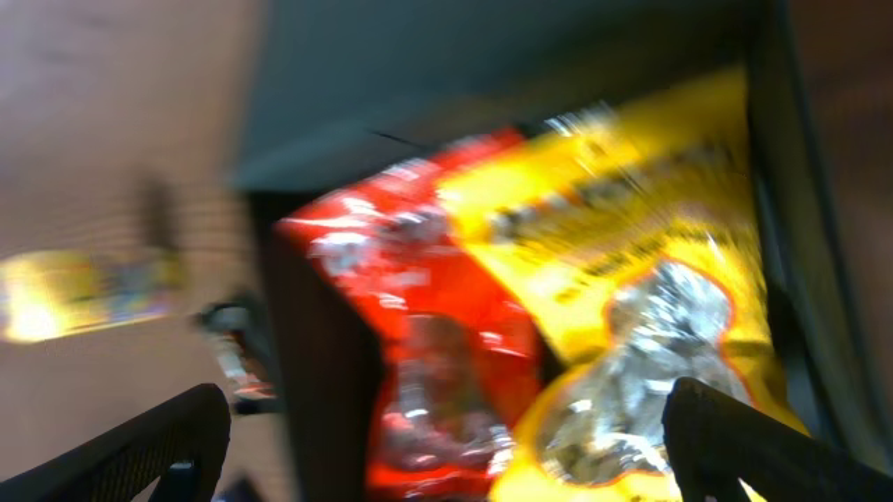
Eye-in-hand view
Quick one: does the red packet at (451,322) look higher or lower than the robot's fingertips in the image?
In the image, the red packet at (451,322) appears higher than the robot's fingertips.

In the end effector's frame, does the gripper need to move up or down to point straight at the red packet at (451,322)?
Shift down.

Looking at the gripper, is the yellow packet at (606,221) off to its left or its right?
Right, no doubt.

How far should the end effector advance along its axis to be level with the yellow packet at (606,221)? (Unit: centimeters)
Looks like 7.8 cm.

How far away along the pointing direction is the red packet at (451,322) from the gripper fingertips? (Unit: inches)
Estimated 3.5 in.

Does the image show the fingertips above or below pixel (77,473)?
The fingertips appear above pixel (77,473) in the image.

